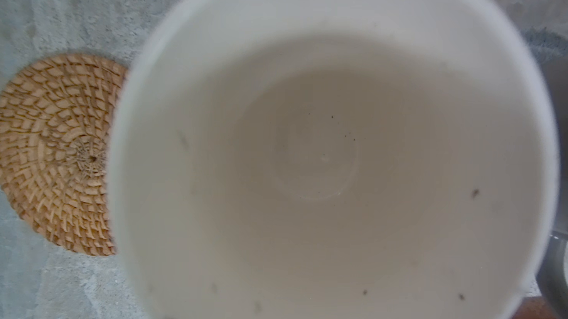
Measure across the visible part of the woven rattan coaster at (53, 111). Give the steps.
Actual span ≈ 10.0 cm
Edge pixels: (49, 240), (61, 55)
Span in pixels = √((61 - 49)² + (240 - 55)²) = 185 px
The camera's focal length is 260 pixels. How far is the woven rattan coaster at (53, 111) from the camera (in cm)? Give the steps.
Distance from the camera = focal length × actual span / span in pixels = 260 × 10.0 / 185 = 14.1 cm
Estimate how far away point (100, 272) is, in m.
0.165
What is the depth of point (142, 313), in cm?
17.1
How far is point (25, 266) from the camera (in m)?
0.162
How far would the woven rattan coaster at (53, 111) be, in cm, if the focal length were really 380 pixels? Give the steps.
Distance from the camera = focal length × actual span / span in pixels = 380 × 10.0 / 185 = 20.5 cm
